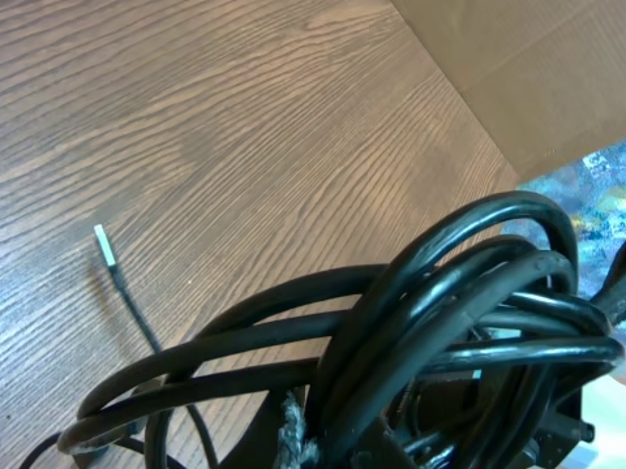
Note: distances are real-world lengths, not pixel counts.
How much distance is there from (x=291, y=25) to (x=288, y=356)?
1.347ft

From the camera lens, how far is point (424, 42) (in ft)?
2.425

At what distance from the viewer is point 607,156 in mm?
706

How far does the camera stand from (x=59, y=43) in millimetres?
354

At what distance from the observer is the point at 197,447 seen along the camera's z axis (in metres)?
0.308

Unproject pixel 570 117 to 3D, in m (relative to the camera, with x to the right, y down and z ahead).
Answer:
(0.430, -0.195, 0.687)

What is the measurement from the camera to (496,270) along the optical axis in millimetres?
86

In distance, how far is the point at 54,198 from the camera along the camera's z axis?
31.1cm

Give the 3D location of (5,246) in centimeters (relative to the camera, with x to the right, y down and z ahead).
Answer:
(-20.2, 0.8, 28.4)

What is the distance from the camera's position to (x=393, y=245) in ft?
1.671

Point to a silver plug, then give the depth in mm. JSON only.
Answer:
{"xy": [103, 244], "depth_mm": 320}

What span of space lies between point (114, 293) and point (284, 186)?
19.7cm

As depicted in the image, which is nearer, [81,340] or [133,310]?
[81,340]

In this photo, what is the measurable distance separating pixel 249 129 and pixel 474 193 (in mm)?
396

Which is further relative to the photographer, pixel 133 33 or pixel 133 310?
pixel 133 33

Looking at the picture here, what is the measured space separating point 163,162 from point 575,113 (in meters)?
0.658

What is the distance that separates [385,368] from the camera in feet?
0.251

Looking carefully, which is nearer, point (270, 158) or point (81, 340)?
point (81, 340)
